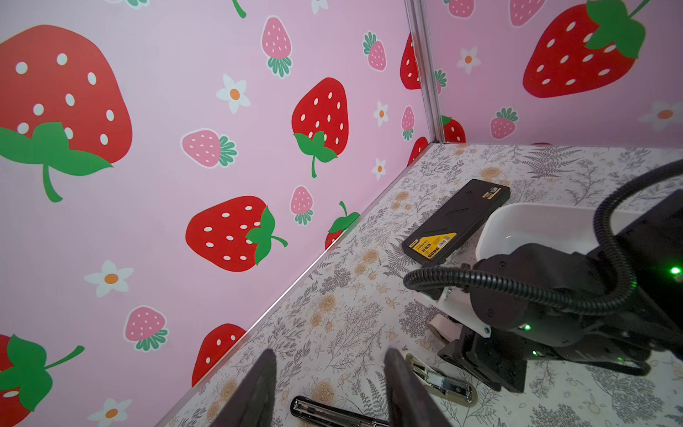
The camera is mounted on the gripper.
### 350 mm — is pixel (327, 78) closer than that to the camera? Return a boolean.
False

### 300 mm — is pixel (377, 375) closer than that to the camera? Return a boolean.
False

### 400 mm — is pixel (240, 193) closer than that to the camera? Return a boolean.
False

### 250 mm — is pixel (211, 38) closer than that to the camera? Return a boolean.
False

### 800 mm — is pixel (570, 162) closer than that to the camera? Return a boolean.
True

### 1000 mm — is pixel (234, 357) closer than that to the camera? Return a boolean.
True

